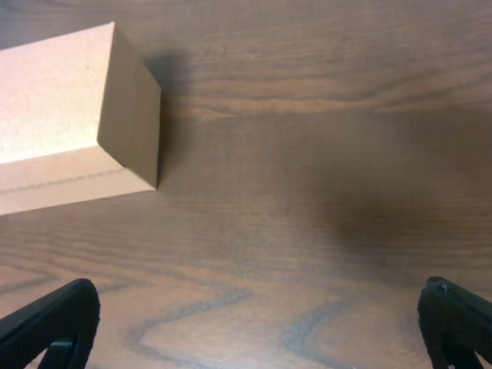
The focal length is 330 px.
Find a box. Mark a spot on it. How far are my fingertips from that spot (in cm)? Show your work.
Where the fingertips would meet: at (254, 305), depth ≈ 9.5 cm
Box: at (45, 106), depth ≈ 27.7 cm
Ahead = object depth - fingertip depth = 27.7 - 9.5 = 18.2 cm
Right of the fingertips ≈ -17.6 cm
Down from the fingertips ≈ -10.0 cm
Straight-line distance = sqrt(ahead^2 + right^2 + down^2) = sqrt(18.2^2 + (-17.6)^2 + (-10.0)^2) = 27.2 cm
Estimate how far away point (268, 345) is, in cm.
26.2
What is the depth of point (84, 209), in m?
0.349
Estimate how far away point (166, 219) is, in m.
0.324
